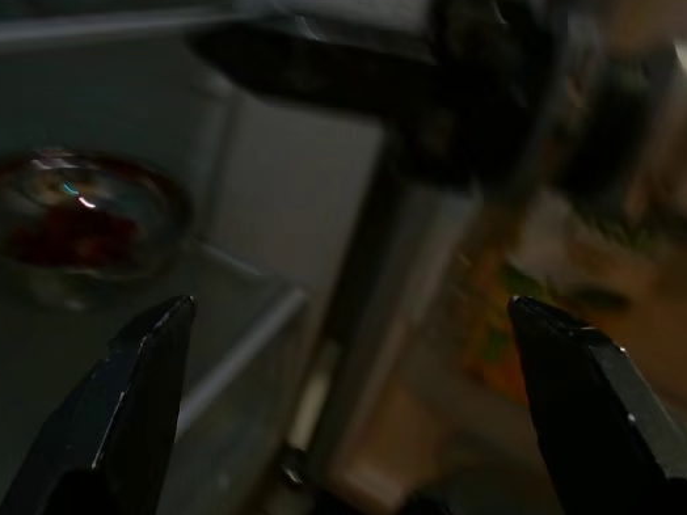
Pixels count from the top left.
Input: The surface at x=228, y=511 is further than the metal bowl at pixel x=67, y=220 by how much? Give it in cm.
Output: 10.8 centimetres
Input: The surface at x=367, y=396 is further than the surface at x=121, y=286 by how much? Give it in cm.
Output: 16.6 centimetres
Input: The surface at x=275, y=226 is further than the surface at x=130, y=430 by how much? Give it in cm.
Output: 42.9 centimetres
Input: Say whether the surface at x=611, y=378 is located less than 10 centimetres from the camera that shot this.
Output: yes
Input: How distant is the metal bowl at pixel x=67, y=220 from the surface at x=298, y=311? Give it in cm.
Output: 21.7 centimetres
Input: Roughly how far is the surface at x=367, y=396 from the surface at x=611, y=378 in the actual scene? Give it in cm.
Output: 48.5 centimetres
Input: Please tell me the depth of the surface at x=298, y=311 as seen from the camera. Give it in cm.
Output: 50.8 centimetres
